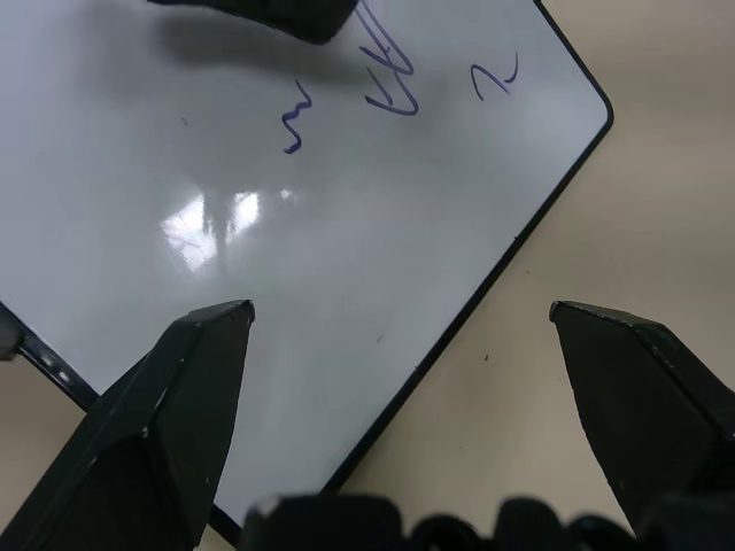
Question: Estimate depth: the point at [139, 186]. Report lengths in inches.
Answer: 5.2 inches

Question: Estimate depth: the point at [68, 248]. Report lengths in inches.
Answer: 4.8 inches

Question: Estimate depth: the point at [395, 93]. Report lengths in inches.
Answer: 7.3 inches

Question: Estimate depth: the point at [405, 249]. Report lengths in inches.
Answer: 6.8 inches

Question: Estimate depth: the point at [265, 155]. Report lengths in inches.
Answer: 6.1 inches

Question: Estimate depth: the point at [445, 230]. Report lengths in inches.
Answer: 7.2 inches

